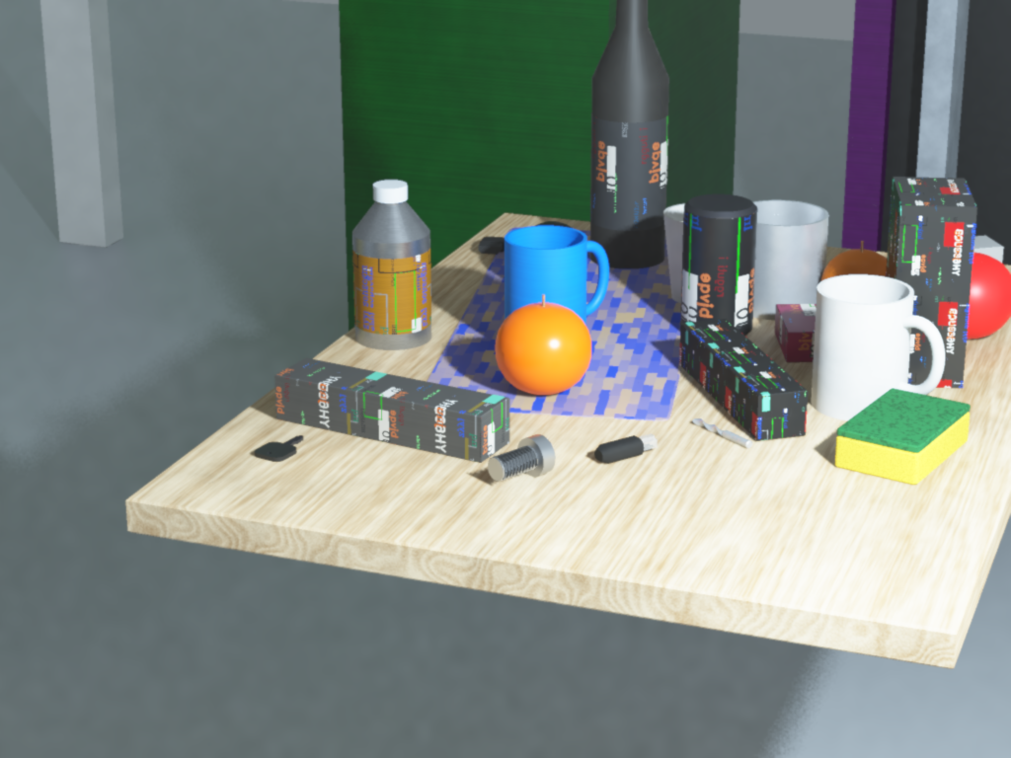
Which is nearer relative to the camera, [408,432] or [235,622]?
[408,432]

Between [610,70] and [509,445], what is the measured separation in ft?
1.702

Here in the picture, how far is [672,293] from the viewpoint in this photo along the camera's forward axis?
2033mm

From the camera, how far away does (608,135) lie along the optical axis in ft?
6.835

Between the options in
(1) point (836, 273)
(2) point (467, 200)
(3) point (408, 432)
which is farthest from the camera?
(2) point (467, 200)

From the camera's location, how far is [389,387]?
5.614ft

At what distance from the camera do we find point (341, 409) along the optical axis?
1717 millimetres

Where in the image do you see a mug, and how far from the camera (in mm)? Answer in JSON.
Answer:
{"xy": [866, 343], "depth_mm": 1721}

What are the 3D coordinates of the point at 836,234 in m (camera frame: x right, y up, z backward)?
(0.708, 0.309, -4.536)

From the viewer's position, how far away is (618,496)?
160.5cm

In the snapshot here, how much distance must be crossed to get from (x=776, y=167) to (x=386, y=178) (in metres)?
1.717

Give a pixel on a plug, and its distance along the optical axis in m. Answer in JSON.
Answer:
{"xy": [492, 245], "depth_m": 2.168}

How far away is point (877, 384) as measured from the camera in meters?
1.734

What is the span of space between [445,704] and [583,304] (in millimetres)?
923

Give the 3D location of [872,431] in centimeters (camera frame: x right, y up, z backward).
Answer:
(28.3, -4.1, -163.9)

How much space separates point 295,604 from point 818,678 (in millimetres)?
722

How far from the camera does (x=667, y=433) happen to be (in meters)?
1.723

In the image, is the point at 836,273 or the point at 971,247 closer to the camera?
the point at 971,247

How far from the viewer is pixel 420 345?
1.918 metres
